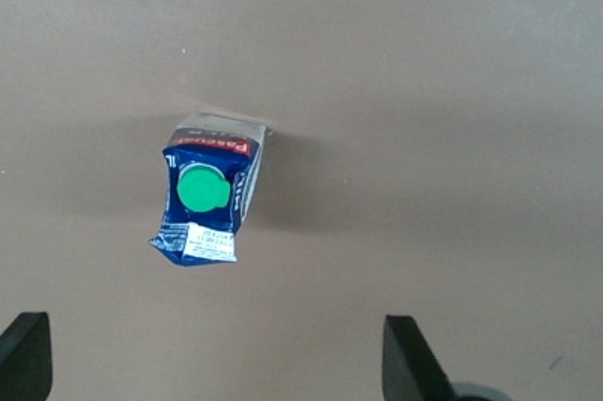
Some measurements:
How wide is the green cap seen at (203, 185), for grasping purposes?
That'd be about 3.6 cm.
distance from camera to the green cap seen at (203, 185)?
About 39.9 cm.
